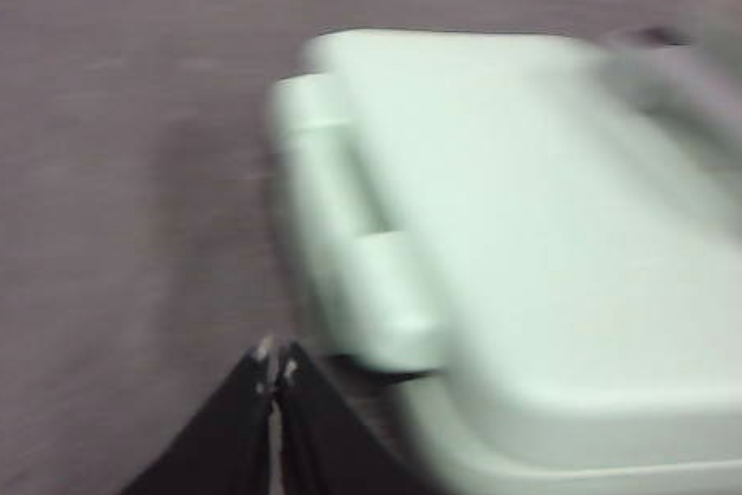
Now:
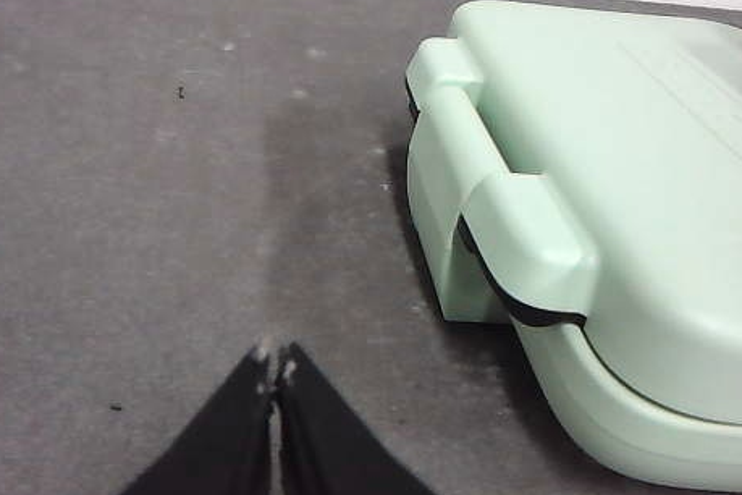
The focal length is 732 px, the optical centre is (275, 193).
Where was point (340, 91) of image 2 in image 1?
[224, 106]
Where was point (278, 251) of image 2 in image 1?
[170, 296]
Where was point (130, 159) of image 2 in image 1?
[14, 207]
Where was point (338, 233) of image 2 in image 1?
[227, 270]
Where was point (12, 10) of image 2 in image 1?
out of view
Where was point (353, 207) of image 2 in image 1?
[240, 239]
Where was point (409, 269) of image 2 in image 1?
[295, 301]
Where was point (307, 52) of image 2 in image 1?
[190, 63]
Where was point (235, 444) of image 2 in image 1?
on the gripper
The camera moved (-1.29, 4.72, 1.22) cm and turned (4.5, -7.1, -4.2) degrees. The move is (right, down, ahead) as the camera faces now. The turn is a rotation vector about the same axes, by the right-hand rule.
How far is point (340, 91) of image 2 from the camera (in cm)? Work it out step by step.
Match in image 1: (224, 106)
Lens distortion: small
With the camera's turn undone = (224, 106) rotated by (-4.5, 7.1, 4.2) degrees = (319, 164)
Shift in y = 164 − 91 = 73 px
Pixels from centre = 164 − 193 = -29 px
Depth = (focal length × move down − pixels from centre × move ahead) / shift = (732 × 4.72 − (-29) × 1.22) / 73 = (3455.04 − (-35.38)) / 73 = 3490.42 / 73 = 47.8 cm
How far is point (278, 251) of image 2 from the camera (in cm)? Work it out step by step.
Match in image 1: (170, 296)
Lens distortion: small
With the camera's turn undone = (170, 296) rotated by (-4.5, 7.1, 4.2) degrees = (251, 349)
Shift in y = 349 − 251 = 98 px
Pixels from centre = 349 − 193 = 156 px
Depth = (focal length × move down − pixels from centre × move ahead) / shift = (732 × 4.72 − 156 × 1.22) / 98 = (3455.04 − 190.32) / 98 = 3264.72 / 98 = 33.3 cm
